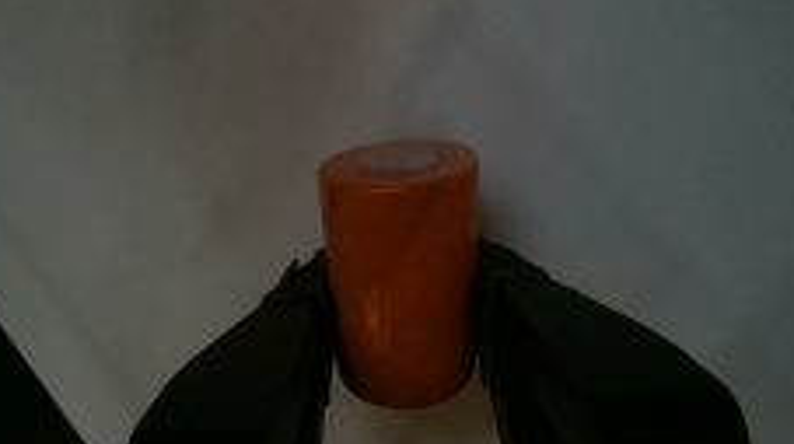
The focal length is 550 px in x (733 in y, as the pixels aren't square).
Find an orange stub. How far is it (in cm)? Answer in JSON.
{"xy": [400, 218], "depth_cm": 10.1}
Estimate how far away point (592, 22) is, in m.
0.137
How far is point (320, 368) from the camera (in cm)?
11.6
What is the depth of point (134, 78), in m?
0.180
